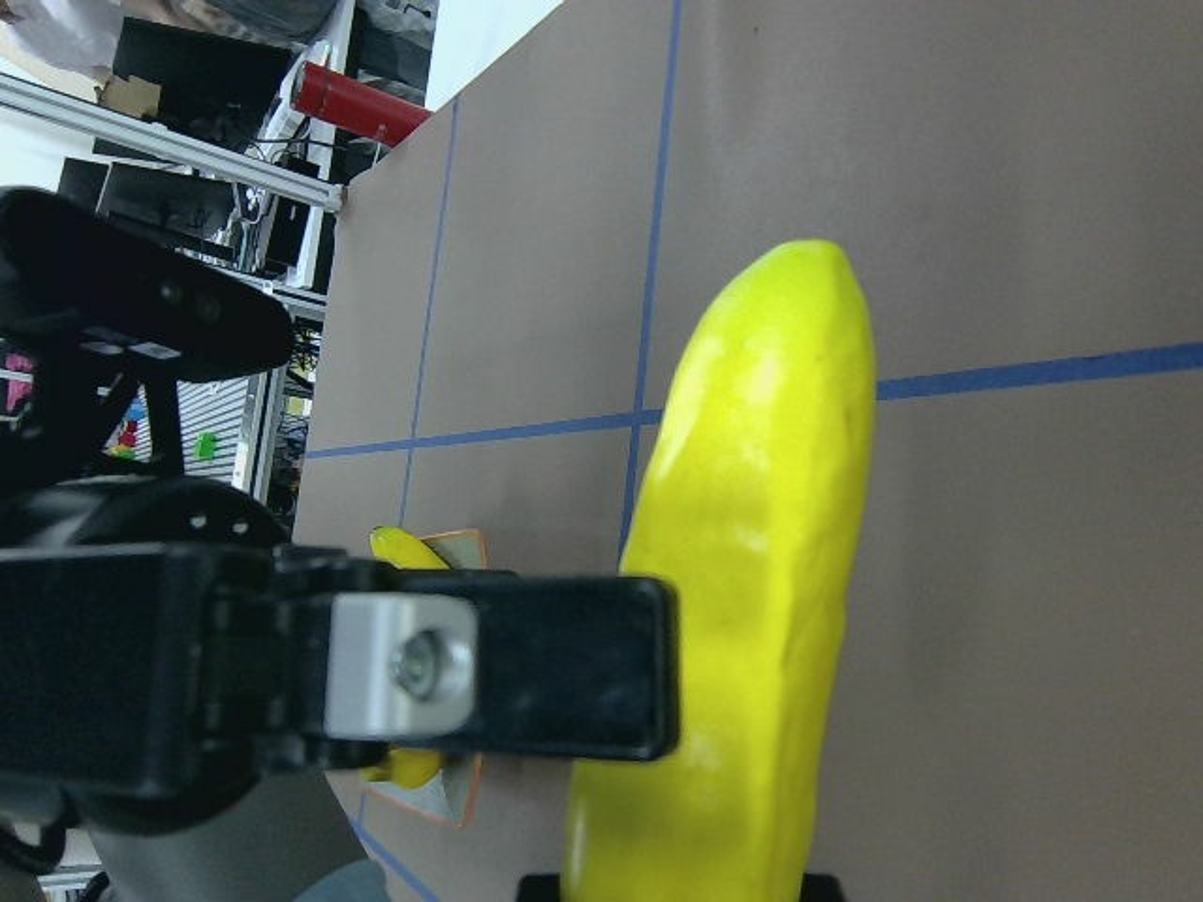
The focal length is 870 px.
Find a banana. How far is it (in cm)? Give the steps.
Position in the image: (749, 508)
Edges: (625, 560), (844, 594)
Size in the image = sqrt((844 - 625)**2 + (594 - 560)**2) = 222 px
Real size ~ 3.6 cm
Distance = focal length * real size / size in the image = 870 * 3.6 / 222 = 14.1 cm
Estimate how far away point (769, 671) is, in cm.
12.9
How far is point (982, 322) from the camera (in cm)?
39.7
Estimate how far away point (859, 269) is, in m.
0.461
